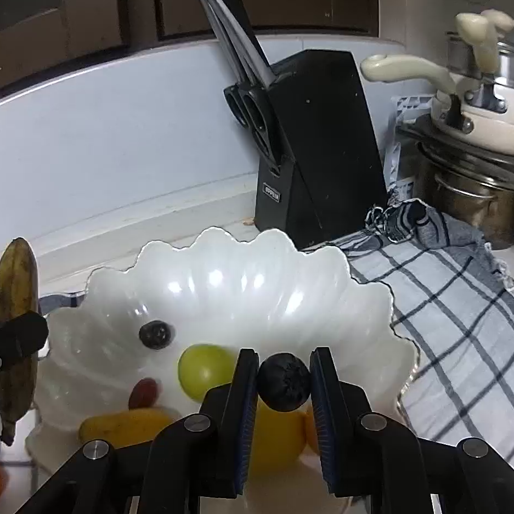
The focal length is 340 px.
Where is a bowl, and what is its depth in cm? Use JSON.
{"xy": [278, 287], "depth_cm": 31.5}
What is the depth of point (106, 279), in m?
0.289
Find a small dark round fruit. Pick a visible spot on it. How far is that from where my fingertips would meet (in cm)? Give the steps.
Where the fingertips would meet: pixel (285, 362), depth ≈ 12.9 cm
Small dark round fruit: pixel (285, 382), depth ≈ 10.7 cm
Ahead = object depth - fingertip depth = 10.7 - 12.9 = -2.2 cm
Right of the fingertips ≈ 0.0 cm
Down from the fingertips ≈ 0.1 cm
Distance = sqrt(ahead^2 + right^2 + down^2) = sqrt((-2.2)^2 + 0.0^2 + 0.1^2) = 2.2 cm
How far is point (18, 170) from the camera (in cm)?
30.8
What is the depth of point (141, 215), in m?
0.413
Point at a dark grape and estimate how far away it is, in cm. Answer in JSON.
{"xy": [155, 334], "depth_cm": 28.3}
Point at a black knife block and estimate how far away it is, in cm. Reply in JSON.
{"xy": [317, 150], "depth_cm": 34.2}
